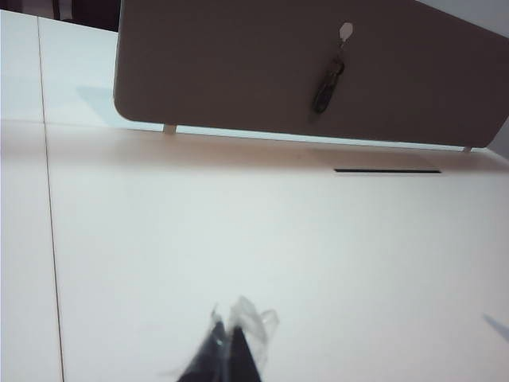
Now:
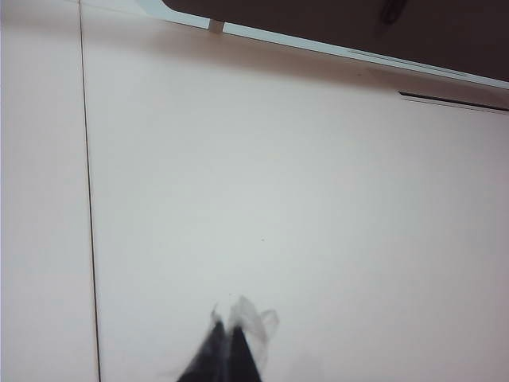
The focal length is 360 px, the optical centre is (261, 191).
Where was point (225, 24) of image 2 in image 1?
[178, 126]
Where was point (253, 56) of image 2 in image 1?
[203, 153]
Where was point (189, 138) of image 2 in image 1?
[146, 246]
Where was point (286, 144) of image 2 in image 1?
[233, 238]
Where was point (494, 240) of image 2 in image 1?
[414, 306]
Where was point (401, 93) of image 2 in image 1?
[336, 170]
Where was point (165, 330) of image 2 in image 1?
out of view
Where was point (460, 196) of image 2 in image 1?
[386, 266]
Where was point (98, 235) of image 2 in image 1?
[68, 355]
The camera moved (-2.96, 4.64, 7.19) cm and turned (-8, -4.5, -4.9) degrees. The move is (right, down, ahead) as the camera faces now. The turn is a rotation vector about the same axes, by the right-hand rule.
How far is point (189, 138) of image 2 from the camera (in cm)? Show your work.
In image 1: (146, 246)
Lens distortion: small
Without the rotation = (146, 246) rotated by (8, 4.5, 4.9) degrees = (175, 186)
Disparity in y = 186 - 138 = 48 px
Pixels from centre = 186 - 191 = -5 px
Depth = (focal length * move down - pixels from centre * move ahead) / disparity = (360 * 4.64 - (-5) * 7.19) / 48 = (1670.4 - (-35.95)) / 48 = 1706.35 / 48 = 35.5 cm
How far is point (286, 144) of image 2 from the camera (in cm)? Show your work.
In image 1: (233, 238)
Lens distortion: small
Without the rotation = (233, 238) rotated by (8, 4.5, 4.9) degrees = (260, 186)
Disparity in y = 186 - 144 = 42 px
Pixels from centre = 186 - 191 = -5 px
Depth = (focal length * move down - pixels from centre * move ahead) / disparity = (360 * 4.64 - (-5) * 7.19) / 42 = (1670.4 - (-35.95)) / 42 = 1706.35 / 42 = 40.6 cm
